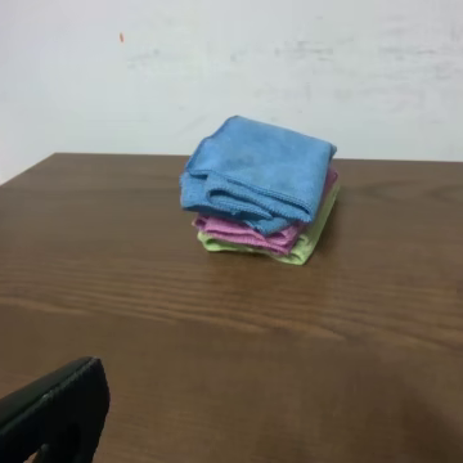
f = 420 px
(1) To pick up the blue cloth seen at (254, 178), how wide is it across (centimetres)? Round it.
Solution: My estimate is 13 centimetres.
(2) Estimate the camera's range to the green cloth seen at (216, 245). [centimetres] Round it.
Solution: It's about 43 centimetres away.
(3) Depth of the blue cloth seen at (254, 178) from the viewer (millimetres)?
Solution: It's about 376 millimetres away.
